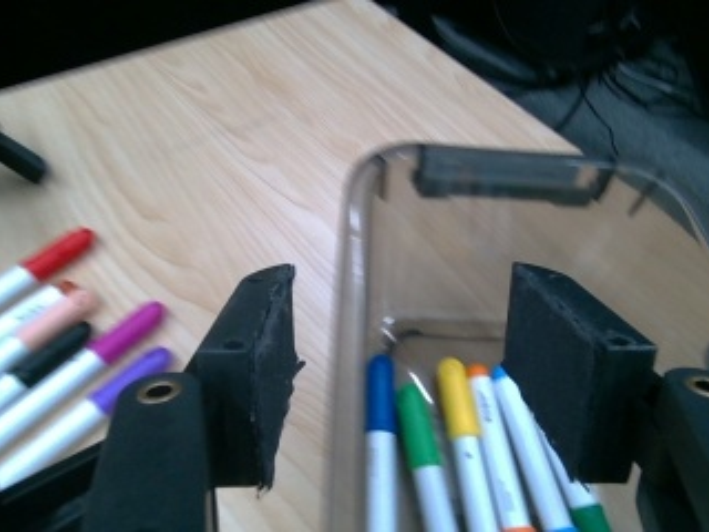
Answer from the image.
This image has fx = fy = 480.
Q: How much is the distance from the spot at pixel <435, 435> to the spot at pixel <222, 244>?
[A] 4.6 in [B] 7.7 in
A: [B]
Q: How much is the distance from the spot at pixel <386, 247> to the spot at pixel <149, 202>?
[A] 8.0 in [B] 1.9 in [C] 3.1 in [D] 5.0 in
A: [A]
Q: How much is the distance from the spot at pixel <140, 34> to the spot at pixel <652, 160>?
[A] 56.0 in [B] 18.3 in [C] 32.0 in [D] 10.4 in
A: [A]
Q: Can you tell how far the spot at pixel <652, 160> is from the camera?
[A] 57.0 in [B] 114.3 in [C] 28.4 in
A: [A]
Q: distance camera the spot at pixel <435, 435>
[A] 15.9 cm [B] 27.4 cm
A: [B]
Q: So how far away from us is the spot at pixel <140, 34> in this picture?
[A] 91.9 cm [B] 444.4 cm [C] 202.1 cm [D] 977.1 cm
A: [A]
